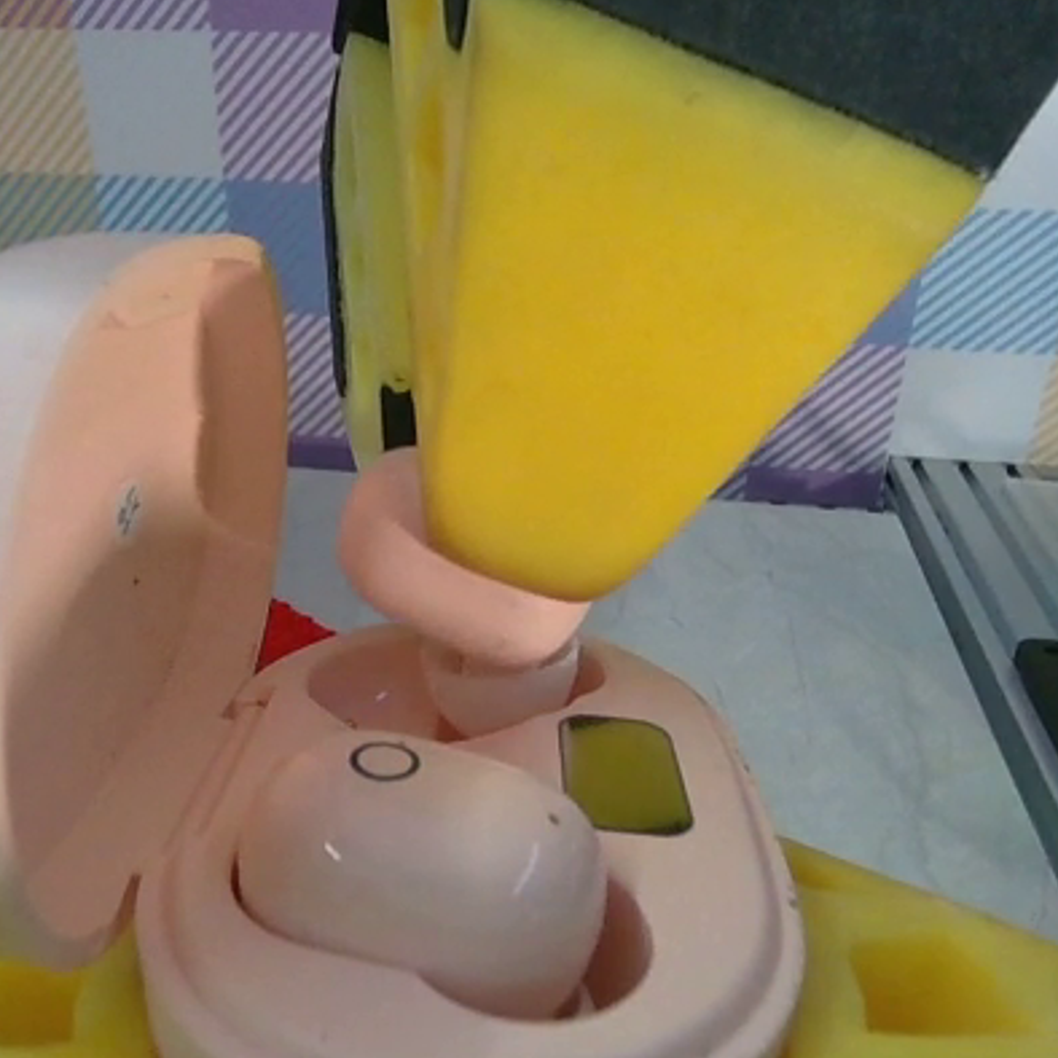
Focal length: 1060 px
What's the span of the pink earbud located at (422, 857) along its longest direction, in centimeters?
Best guess, 2.2 centimeters.
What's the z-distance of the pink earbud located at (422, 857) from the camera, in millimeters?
58 millimeters from the camera.
